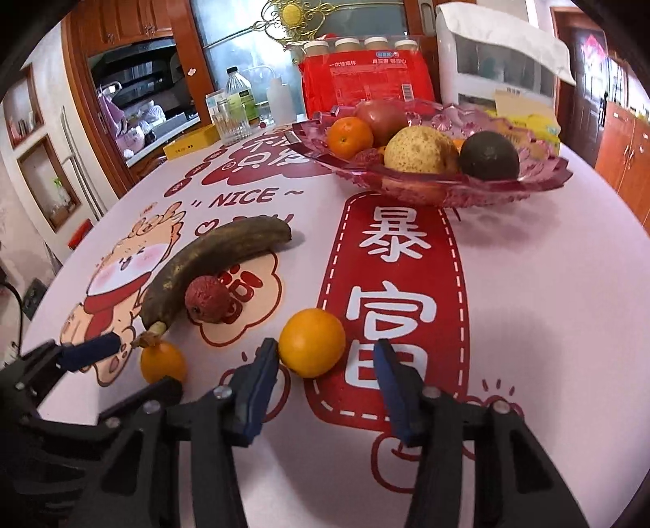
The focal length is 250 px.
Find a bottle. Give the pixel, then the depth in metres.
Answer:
(235, 98), 0.496 metres

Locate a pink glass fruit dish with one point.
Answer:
[447,191]

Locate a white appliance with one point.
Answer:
[499,68]

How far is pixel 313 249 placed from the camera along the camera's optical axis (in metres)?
0.193

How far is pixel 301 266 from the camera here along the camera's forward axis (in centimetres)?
18.3

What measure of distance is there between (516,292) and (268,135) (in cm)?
53.2

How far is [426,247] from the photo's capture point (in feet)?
0.572

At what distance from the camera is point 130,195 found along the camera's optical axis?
462 millimetres

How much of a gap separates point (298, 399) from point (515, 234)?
0.214 m

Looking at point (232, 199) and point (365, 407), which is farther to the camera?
point (232, 199)

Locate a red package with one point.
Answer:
(365, 81)

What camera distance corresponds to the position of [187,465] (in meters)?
0.096

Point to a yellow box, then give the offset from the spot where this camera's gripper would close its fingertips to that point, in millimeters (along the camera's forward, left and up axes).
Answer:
(191,146), offset (417, 378, 409)

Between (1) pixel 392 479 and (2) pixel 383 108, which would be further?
(2) pixel 383 108

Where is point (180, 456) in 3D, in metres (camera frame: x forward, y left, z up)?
(0.099, 0.086, -0.104)

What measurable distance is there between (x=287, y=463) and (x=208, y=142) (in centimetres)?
70.2

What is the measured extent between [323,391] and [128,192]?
2.362ft

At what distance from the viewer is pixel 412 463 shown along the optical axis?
0.288 feet

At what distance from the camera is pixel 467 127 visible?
9.63 inches

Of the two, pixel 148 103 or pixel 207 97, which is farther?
pixel 148 103

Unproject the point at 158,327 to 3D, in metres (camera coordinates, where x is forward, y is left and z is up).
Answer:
(0.132, 0.109, -0.031)

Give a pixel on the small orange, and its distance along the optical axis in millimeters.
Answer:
(162, 361), 117 millimeters

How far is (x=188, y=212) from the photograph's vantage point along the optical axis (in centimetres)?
28.6
